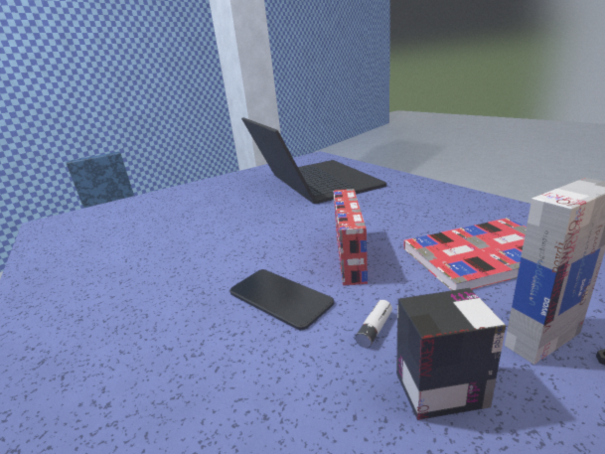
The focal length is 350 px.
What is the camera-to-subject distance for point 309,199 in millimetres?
858

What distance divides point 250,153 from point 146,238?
36.35 inches

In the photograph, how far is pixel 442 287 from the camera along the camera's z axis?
50.1 cm

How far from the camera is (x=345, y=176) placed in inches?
38.91

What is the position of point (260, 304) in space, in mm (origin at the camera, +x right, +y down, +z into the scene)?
(-59, 109, 494)

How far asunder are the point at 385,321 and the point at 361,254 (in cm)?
10.1

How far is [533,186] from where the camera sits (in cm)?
242.3

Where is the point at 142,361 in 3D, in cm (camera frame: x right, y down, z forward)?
(-19.6, 16.4, 42.8)

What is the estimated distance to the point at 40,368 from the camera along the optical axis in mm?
435

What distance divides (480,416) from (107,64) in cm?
267.7

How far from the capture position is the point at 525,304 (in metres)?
0.36

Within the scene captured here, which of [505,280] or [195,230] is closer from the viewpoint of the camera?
[505,280]

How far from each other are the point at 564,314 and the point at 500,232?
10.09 inches

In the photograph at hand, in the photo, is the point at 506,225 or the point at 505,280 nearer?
the point at 505,280

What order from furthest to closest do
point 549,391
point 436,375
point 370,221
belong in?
1. point 370,221
2. point 549,391
3. point 436,375

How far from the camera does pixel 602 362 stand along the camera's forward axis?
1.173 ft

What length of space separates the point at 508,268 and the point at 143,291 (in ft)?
1.83

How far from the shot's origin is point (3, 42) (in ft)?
6.08

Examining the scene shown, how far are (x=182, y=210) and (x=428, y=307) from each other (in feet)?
2.41

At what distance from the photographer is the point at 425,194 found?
83.6 centimetres

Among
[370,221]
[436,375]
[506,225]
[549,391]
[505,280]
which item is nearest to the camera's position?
[436,375]

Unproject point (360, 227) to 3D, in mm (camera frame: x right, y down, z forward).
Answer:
(81, 0, 491)
